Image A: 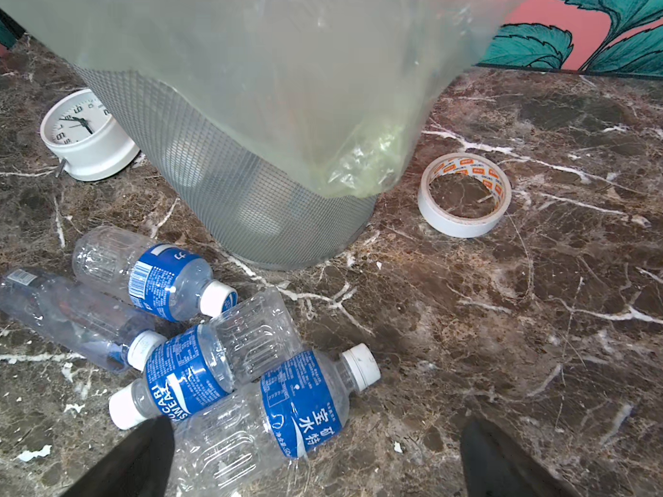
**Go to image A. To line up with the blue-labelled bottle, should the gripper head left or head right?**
left

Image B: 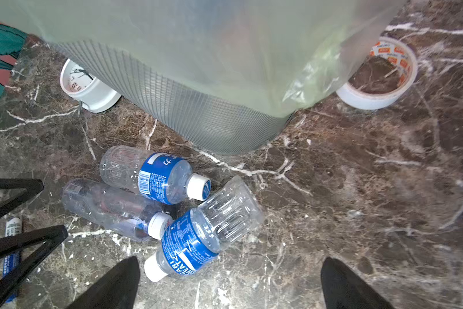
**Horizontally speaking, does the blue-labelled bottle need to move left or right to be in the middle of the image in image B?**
right

